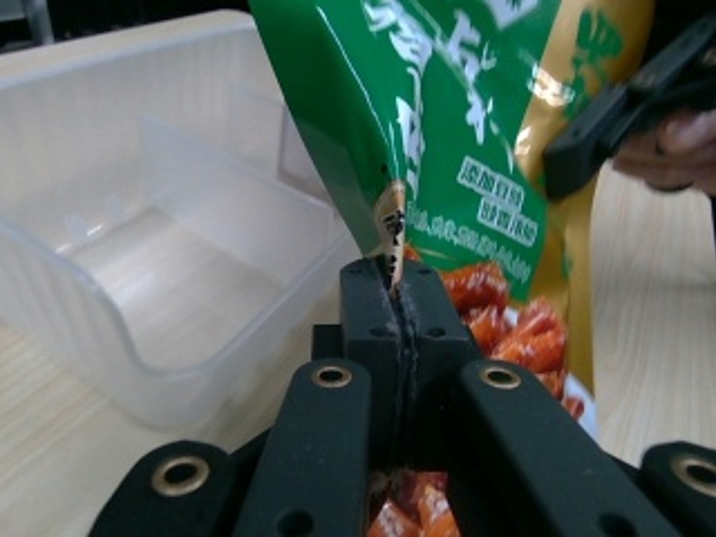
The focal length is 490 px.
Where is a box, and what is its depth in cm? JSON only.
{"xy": [117, 184], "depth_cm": 27.5}
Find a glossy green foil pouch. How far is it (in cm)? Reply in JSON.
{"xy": [435, 86], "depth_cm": 12.0}
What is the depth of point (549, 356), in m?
0.149
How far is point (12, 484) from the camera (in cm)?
17.5
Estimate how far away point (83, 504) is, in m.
0.175
